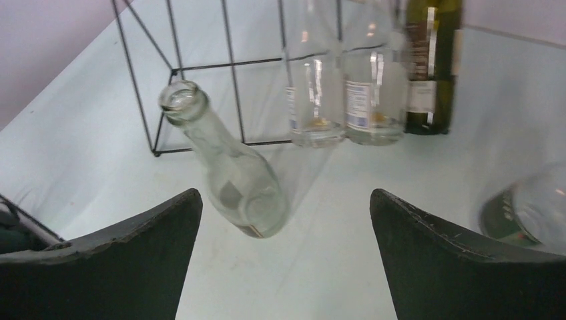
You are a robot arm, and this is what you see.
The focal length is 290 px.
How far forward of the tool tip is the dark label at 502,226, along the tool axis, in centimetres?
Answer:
Close to 6.9 cm.
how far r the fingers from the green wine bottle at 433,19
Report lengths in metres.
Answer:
0.367 m in a straight line.
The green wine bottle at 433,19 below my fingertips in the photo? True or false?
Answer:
False.
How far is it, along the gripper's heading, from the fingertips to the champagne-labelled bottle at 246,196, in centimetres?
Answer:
It's 8.1 cm.
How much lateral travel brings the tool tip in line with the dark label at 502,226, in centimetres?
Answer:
About 25.4 cm to the right, I think.
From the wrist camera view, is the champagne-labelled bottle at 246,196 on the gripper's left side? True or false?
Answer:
True.
